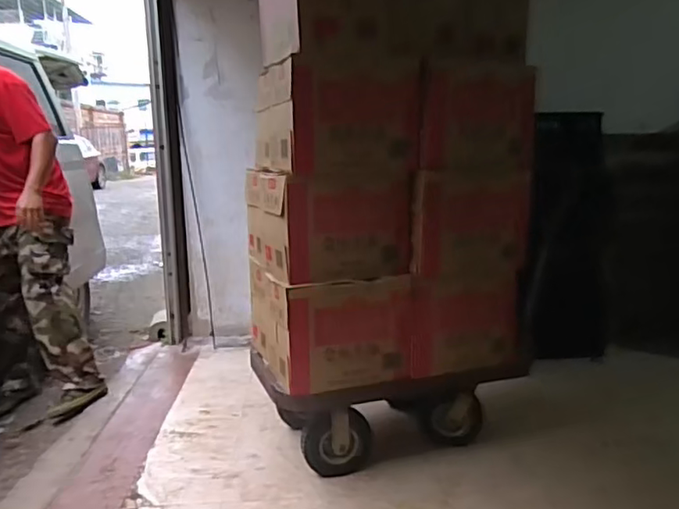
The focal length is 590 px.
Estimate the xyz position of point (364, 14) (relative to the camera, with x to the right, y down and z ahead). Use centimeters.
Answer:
(6.3, -60.7, 147.9)

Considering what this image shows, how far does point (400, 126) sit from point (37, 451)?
1.71 metres

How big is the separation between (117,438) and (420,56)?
1634mm

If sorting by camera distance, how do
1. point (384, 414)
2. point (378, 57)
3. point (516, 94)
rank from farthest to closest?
point (384, 414) → point (516, 94) → point (378, 57)

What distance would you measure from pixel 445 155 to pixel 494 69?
296 mm

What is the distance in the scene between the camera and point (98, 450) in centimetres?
200.5

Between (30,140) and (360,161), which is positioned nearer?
(360,161)

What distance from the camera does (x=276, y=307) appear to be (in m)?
1.70

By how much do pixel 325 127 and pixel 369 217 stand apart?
281mm

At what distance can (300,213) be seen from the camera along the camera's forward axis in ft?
5.16

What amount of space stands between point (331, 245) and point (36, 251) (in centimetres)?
142.3

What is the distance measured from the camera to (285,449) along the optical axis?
6.324ft

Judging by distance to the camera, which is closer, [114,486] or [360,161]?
[360,161]

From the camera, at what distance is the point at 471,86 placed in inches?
66.10

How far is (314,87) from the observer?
1.50m

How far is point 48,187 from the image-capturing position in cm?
245.1

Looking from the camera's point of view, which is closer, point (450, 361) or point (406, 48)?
point (406, 48)

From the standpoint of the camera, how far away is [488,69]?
1693mm

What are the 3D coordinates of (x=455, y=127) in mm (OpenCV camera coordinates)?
(330, -362, 1671)

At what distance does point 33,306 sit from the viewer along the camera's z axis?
2375 millimetres

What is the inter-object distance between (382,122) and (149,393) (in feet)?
5.25

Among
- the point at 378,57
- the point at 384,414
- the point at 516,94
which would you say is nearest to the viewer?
the point at 378,57

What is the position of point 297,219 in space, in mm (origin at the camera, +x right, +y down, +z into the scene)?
(-113, -93, 1572)
